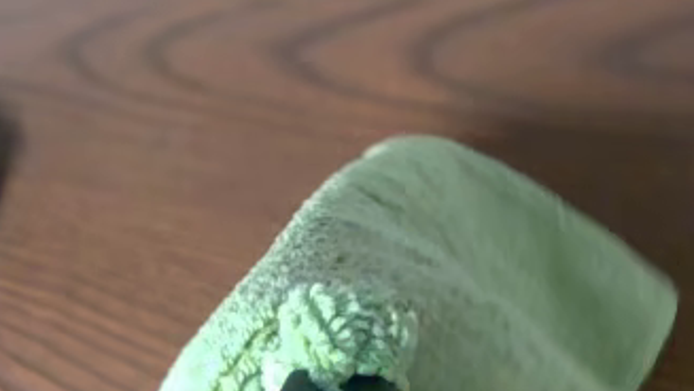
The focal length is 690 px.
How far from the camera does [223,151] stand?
423 millimetres

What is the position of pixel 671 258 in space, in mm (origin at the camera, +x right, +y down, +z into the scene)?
(142, 27, 306)

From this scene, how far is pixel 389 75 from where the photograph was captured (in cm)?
39.5

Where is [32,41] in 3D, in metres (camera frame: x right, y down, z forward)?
(-0.250, -0.123, 0.537)

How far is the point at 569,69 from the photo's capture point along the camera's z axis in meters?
0.354

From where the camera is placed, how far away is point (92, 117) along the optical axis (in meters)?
0.480

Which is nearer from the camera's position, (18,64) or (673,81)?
(673,81)

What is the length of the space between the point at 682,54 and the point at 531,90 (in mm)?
72

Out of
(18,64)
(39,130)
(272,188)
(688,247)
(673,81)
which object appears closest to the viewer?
(688,247)

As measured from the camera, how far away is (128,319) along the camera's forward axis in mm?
408

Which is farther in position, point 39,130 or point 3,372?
point 39,130

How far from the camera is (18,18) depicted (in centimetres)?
55.6

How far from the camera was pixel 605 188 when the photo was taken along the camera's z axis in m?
0.327

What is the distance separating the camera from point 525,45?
14.51 inches

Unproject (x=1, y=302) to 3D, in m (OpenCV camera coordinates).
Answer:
(-0.229, 0.071, 0.453)

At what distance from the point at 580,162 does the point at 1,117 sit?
423 millimetres

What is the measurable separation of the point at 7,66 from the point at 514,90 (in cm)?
40.3

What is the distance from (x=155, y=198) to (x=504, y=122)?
21.9 centimetres

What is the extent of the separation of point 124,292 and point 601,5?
0.317 meters

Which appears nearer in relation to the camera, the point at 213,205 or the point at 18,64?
the point at 213,205

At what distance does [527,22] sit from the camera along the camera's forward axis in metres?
0.373

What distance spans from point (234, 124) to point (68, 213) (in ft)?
0.432

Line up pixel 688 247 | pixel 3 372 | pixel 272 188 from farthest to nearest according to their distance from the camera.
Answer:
pixel 3 372, pixel 272 188, pixel 688 247
